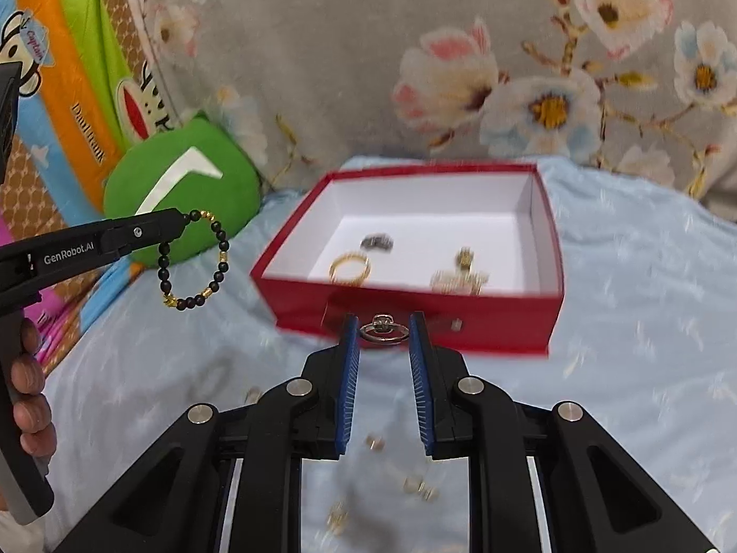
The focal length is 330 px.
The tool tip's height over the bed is 181 mm.
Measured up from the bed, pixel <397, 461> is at 0 mm.
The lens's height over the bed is 284 mm.
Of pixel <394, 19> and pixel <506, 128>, pixel <394, 19> is higher.
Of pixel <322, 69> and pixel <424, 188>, pixel <424, 188> is lower.
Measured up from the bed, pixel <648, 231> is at 28 mm.
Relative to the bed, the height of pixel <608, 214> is 36 mm.
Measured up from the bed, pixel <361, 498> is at 0 mm.
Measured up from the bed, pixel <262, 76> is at 282 mm.
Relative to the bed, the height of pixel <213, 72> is 321 mm.
